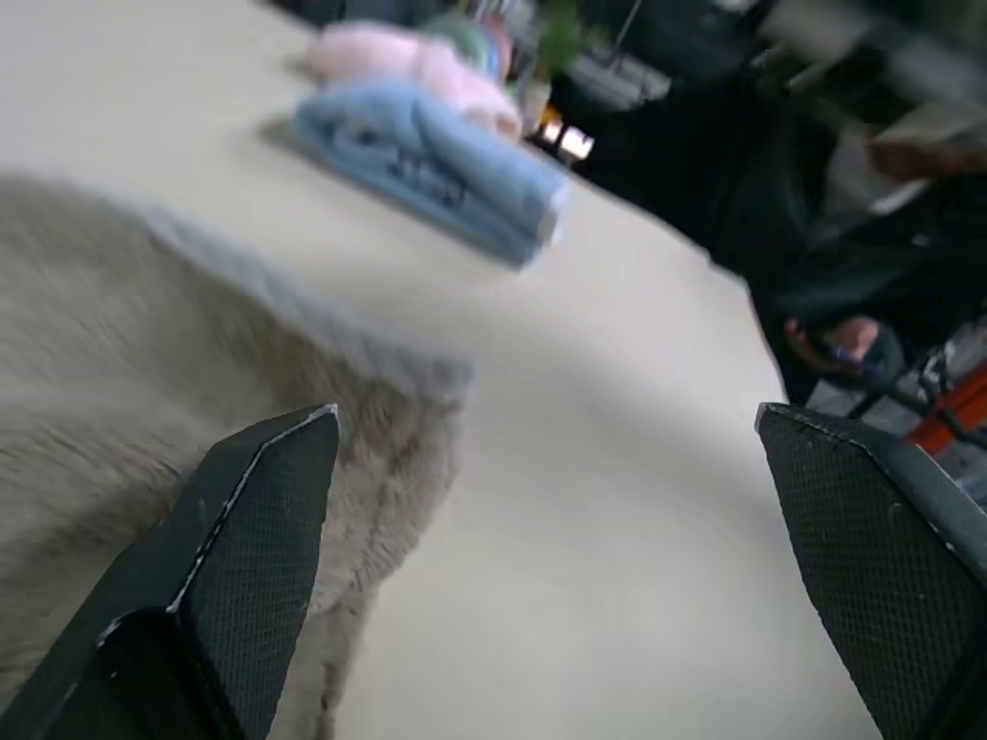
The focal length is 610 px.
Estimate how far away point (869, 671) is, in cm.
7.2
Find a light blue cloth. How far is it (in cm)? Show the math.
Pixel: (434, 156)
Opposite edges: (314, 95), (556, 225)
Size in the image = √((556 − 314)² + (225 − 95)²) = 275 px
Real size ≈ 15.7 cm
Depth = focal length × real size ÷ size in the image = 610 × 15.7 ÷ 275 = 34.8 cm
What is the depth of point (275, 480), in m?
0.076
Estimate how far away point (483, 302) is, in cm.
32.4
